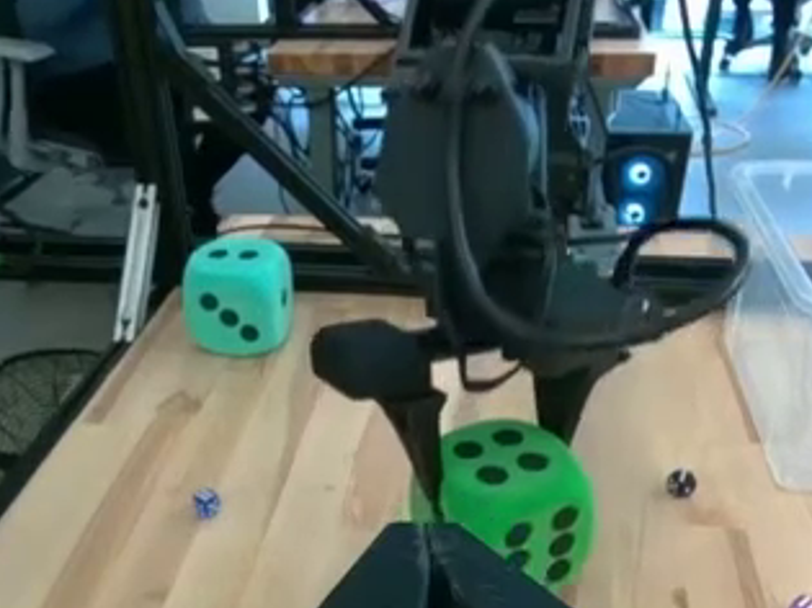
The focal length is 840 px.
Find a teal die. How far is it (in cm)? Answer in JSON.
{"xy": [238, 274], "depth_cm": 69.6}
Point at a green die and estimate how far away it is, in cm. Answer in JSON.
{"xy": [519, 498], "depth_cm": 42.1}
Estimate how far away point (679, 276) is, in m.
0.79
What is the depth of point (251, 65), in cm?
183.7
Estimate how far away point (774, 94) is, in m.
3.83
